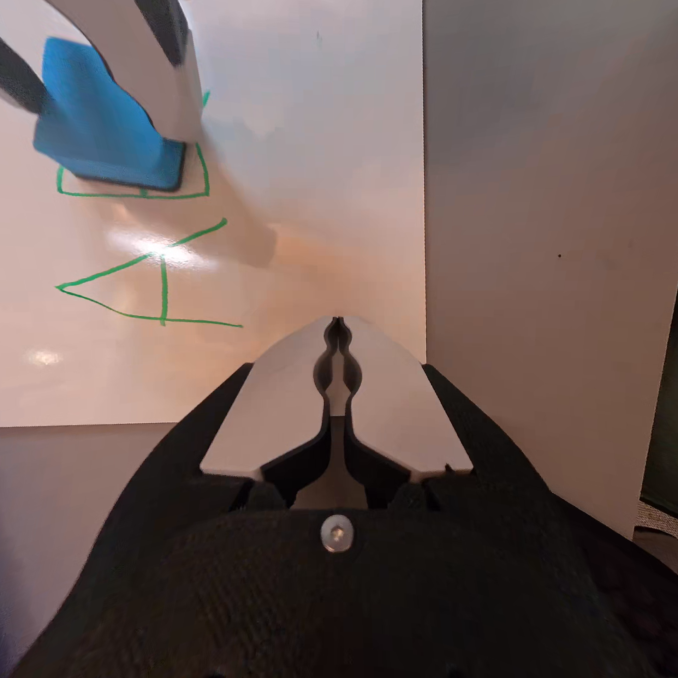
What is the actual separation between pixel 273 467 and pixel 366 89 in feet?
0.615

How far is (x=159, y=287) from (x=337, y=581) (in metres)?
0.145

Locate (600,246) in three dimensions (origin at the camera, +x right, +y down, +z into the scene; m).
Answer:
(0.151, -0.054, 0.164)

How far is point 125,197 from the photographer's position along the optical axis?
140mm

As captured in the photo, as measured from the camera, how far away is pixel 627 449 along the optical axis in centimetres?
16.3

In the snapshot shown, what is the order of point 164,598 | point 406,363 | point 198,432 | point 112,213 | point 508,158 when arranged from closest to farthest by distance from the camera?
point 164,598, point 198,432, point 406,363, point 112,213, point 508,158

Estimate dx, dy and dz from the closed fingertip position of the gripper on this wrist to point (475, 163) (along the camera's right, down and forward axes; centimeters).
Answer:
(7.6, -8.9, 1.4)

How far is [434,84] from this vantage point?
156 mm

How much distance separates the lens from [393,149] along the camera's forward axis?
0.154 metres

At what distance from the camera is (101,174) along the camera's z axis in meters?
0.130

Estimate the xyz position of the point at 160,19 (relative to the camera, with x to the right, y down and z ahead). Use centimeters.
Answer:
(-4.7, -8.3, 7.4)

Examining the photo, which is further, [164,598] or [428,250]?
[428,250]

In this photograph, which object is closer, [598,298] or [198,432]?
[198,432]

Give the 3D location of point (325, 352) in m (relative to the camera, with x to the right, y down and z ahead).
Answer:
(-0.005, 0.005, 0.102)

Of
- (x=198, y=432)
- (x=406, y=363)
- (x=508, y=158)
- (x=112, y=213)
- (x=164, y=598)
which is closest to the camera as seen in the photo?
(x=164, y=598)

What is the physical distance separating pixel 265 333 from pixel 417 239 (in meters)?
0.095

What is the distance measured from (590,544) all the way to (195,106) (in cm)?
26.6

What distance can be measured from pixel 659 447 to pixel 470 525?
20.1 cm

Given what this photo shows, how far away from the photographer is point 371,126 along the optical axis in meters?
0.153

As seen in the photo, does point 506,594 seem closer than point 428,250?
Yes

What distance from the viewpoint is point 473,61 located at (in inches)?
6.25

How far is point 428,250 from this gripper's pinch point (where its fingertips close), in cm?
6.4

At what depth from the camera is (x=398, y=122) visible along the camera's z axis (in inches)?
6.06

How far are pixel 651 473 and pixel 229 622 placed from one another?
24.3cm

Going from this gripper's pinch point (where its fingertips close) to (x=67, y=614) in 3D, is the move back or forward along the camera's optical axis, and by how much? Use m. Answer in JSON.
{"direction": "back", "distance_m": 0.101}

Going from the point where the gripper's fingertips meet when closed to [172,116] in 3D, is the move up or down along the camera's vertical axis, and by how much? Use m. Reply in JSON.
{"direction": "up", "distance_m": 0.074}

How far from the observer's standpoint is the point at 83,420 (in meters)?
0.136
